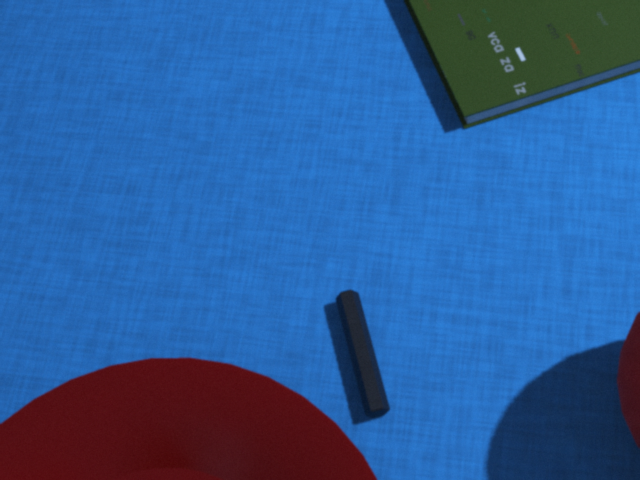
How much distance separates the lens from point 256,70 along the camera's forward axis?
17.98 inches

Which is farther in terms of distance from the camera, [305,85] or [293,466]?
[305,85]

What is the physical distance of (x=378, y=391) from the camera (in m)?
0.37

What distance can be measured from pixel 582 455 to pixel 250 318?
134 mm

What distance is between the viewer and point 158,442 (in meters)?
0.37

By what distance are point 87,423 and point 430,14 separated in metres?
0.23

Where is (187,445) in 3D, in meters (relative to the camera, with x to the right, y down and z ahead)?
(-0.048, 0.074, 0.370)

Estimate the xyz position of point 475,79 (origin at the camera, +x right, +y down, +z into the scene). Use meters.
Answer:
(0.065, -0.067, 0.429)

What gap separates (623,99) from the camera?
42.8 cm

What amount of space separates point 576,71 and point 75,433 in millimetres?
247

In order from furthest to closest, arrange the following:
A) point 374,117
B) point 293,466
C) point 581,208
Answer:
point 374,117, point 581,208, point 293,466

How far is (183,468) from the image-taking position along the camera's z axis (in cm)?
37.0

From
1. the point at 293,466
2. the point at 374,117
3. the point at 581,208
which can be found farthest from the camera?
the point at 374,117

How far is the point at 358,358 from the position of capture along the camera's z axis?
378 millimetres

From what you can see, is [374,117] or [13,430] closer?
[13,430]

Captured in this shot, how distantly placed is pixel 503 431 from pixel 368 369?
0.174 ft

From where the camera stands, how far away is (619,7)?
43.9cm

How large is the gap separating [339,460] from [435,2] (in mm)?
210

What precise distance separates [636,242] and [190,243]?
17.7cm

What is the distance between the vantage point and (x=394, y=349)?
387mm

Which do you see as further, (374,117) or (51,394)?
(374,117)

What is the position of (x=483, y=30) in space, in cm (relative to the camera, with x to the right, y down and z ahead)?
(7.0, -9.0, 44.1)

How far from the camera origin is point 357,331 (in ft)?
1.26
